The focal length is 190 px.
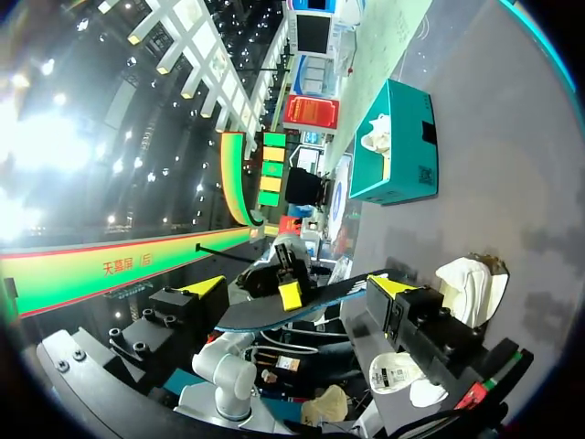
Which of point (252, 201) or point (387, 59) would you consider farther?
point (252, 201)

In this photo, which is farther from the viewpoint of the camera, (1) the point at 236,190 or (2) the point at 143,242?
(1) the point at 236,190

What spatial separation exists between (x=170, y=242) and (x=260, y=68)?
28.449 feet

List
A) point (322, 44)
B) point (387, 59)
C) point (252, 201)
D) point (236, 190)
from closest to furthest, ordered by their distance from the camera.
1. point (387, 59)
2. point (322, 44)
3. point (236, 190)
4. point (252, 201)

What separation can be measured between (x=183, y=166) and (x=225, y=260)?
4288 millimetres

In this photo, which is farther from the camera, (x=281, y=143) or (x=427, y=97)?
(x=281, y=143)

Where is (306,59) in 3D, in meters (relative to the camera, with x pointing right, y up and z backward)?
(0.421, 6.324, -6.337)

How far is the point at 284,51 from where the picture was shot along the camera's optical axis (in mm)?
7456

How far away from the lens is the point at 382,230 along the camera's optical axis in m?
0.684

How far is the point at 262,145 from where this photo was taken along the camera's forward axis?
822.6 cm

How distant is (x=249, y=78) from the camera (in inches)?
291.51

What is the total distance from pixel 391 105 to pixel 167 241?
7032mm

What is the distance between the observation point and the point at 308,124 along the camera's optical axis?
723.4 cm

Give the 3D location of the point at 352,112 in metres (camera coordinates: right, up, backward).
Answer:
(1.575, 2.761, -4.834)

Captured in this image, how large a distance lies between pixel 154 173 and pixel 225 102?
407.2 centimetres

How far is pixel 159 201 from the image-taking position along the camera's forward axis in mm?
5416

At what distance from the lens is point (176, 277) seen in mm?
6314

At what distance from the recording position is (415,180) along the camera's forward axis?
1.218 ft

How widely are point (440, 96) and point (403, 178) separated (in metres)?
0.271

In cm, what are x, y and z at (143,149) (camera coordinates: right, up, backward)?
(-462.8, 185.2, -431.5)

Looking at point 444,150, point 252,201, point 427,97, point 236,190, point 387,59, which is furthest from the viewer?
point 252,201

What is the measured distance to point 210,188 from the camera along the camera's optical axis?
7.772 meters

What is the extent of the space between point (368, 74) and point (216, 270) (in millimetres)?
8728
